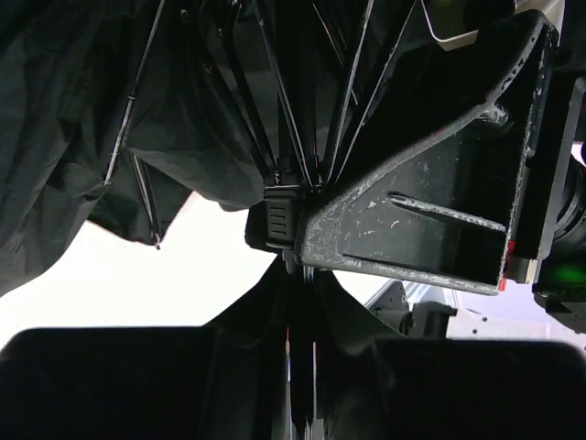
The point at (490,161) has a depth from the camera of 12.3 cm.
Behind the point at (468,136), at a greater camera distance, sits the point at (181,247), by 27.2 cm.
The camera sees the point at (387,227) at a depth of 10.3 cm.
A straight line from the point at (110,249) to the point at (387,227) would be 31.9 cm long.
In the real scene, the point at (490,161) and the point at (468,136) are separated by 1.2 cm, point to point.
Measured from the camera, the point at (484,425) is 2.9 cm away.
